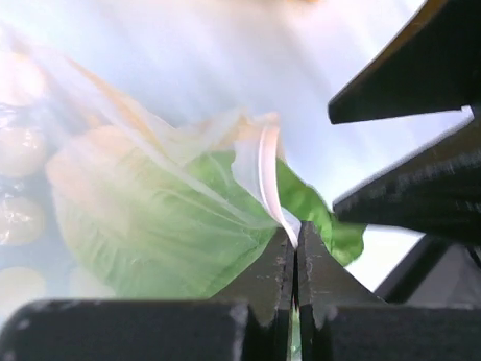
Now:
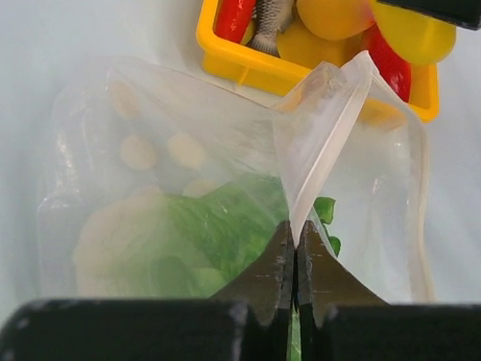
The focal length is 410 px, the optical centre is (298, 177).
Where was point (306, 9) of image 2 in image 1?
out of view
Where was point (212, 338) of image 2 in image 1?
on the gripper
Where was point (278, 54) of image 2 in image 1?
out of view
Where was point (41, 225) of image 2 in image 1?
out of view
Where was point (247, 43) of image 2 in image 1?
out of view
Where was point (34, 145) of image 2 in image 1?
out of view
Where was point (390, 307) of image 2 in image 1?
on the gripper
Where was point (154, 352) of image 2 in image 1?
on the gripper
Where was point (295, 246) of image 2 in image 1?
on the gripper
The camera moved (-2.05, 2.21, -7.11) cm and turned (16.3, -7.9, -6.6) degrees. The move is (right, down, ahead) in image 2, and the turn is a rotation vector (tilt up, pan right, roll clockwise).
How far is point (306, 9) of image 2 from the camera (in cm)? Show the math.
Match in image 1: out of view, so can't triangulate
Depth by eye: about 42.2 cm
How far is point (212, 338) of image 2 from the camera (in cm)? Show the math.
Match in image 1: it moves with the camera, so can't triangulate
Depth by eye: about 3.2 cm
